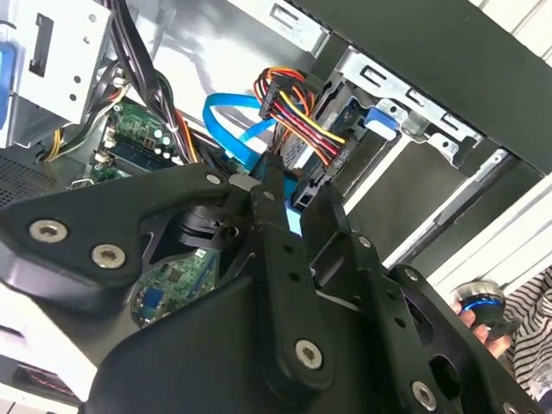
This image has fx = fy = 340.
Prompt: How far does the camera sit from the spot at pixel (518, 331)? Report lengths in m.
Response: 0.655 m from the camera.

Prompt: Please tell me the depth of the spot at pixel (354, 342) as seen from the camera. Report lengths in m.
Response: It's roughly 0.084 m from the lens.

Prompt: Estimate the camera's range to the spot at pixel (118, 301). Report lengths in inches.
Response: 2.7 in or so.

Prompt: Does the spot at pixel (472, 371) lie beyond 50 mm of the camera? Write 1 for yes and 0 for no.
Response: 1

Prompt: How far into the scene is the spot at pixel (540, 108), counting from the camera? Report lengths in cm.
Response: The camera is 15.3 cm from the spot at pixel (540, 108).

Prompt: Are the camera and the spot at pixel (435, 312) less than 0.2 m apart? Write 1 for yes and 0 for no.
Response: 1

